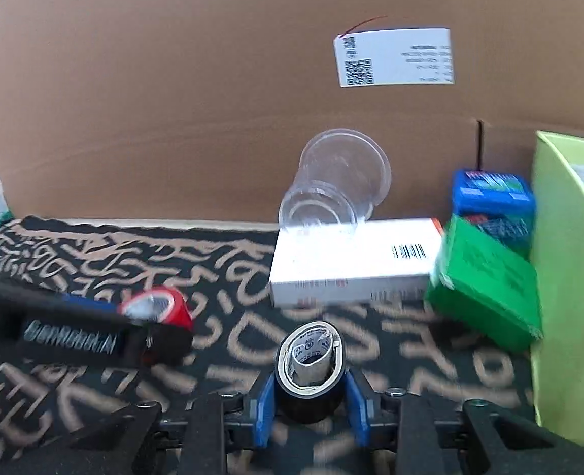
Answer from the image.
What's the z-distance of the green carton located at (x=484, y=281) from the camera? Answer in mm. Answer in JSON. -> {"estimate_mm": 165}
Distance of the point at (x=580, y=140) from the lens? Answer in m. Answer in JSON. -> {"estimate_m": 0.183}
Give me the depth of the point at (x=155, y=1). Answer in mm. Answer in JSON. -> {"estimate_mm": 270}
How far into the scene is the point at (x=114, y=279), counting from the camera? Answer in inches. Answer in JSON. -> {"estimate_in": 11.0}
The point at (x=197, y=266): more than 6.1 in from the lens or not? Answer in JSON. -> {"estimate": true}
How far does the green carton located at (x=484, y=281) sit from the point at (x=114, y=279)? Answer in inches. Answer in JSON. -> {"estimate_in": 10.3}
